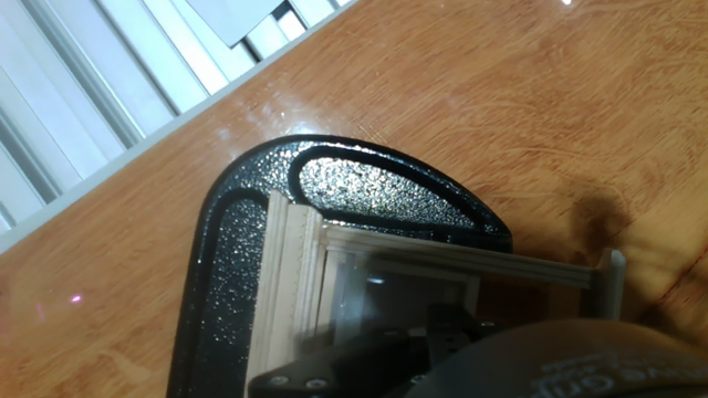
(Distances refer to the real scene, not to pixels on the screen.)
spatial distance the spot at pixel (163, 355) to the spot at pixel (470, 196): 0.159 metres
the spot at pixel (173, 156) depth (from camera): 0.234 metres
range to the spot at pixel (470, 196): 0.223 metres
camera depth of the spot at pixel (299, 292): 0.206 metres
